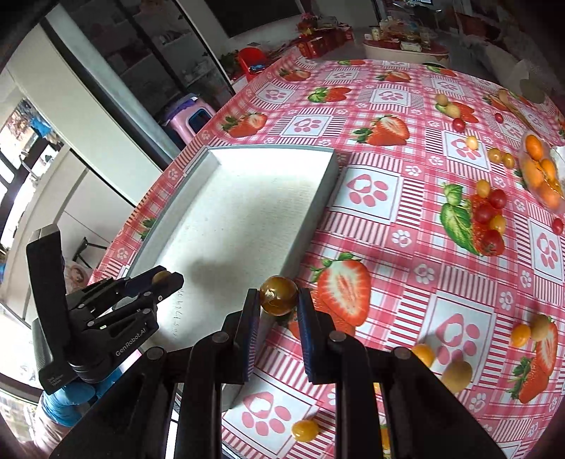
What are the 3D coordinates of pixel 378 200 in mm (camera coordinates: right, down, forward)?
(106, -43, 207)

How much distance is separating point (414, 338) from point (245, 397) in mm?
154

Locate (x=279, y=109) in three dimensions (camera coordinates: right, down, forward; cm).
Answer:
(0.5, -26.7, 38.2)

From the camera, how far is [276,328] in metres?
0.182

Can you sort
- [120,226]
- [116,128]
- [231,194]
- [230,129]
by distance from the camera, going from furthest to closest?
1. [120,226]
2. [116,128]
3. [230,129]
4. [231,194]

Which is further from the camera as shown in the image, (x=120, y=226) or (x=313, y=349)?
(x=120, y=226)

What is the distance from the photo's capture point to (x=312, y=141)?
0.290 m

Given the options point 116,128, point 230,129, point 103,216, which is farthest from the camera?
point 103,216

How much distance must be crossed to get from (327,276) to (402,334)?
8.4 cm

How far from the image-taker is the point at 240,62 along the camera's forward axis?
150.5 centimetres

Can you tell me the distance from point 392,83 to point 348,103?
0.136m

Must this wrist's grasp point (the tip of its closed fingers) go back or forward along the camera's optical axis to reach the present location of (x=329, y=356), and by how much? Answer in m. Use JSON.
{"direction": "back", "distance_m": 0.061}

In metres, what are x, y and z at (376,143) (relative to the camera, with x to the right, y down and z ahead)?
(0.132, -0.129, 0.244)

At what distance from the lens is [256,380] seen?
0.540 feet

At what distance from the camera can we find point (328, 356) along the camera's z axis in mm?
69

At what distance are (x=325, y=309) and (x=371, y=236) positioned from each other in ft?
0.265

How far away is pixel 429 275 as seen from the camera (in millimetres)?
153

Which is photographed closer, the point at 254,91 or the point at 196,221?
the point at 196,221

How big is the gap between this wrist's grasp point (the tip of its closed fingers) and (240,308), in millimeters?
85

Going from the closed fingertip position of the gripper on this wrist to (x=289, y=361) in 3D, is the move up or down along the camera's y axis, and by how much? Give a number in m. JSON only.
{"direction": "down", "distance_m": 0.066}

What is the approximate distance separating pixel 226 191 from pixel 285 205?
98 mm

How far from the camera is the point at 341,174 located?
24.2 centimetres

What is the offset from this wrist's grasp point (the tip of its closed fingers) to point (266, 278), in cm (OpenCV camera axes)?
(-1.1, -0.1, 7.9)

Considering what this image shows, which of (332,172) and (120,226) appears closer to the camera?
(332,172)

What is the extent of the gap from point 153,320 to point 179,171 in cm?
26.3

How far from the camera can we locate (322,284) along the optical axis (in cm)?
18.8

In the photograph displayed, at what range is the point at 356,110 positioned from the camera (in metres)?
0.298
